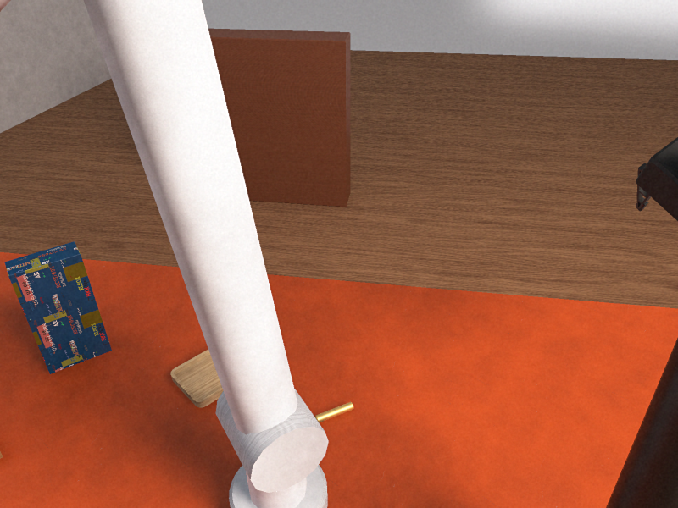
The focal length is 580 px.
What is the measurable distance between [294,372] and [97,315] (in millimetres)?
289

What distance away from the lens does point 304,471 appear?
56.5cm

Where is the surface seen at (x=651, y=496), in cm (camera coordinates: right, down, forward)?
(20.9, 16.3, 38.8)

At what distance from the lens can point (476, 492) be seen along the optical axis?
0.664 m

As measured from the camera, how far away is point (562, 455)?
2.305 feet

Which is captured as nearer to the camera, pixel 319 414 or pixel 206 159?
pixel 206 159

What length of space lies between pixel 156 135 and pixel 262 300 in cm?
15.8

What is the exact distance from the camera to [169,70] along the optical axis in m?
0.324

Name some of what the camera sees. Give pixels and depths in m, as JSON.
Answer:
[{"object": "box", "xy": [59, 306], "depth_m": 0.779}]

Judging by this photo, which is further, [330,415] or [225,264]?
[330,415]

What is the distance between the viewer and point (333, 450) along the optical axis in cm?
71.3

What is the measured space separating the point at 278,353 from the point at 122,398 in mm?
396

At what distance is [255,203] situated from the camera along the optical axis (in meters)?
2.703

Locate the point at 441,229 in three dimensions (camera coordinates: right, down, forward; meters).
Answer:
(0.444, -0.104, 2.497)

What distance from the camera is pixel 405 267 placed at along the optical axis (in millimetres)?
2277

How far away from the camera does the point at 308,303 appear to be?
3.101 ft

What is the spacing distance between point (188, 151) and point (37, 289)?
510 millimetres

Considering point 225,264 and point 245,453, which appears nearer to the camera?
point 225,264
